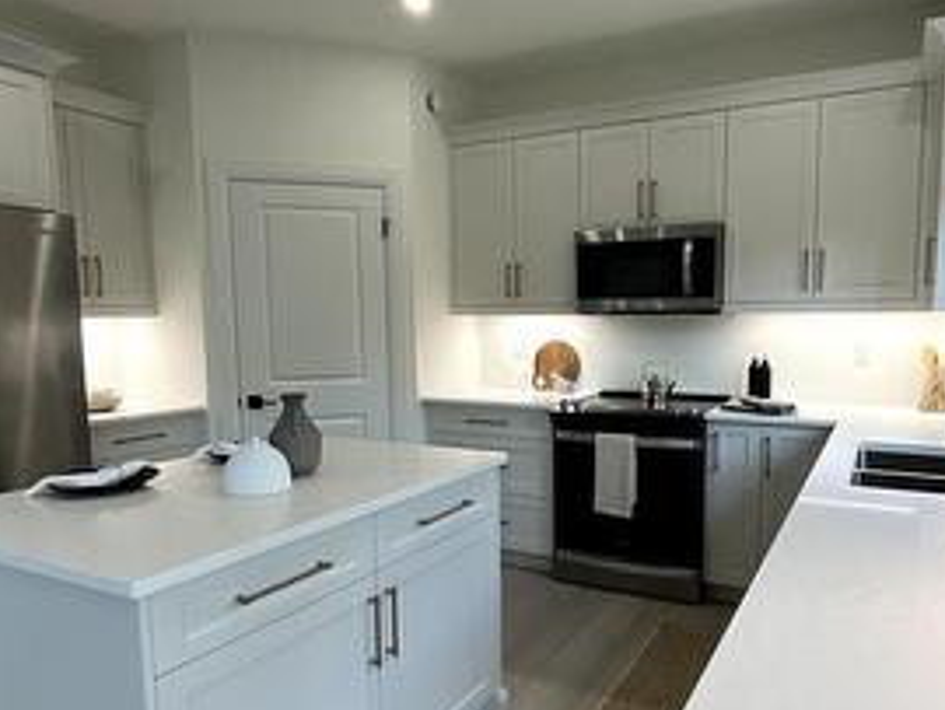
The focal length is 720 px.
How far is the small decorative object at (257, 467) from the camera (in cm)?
176.9
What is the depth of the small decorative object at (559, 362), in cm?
414.5
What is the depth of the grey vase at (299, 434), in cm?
198.4
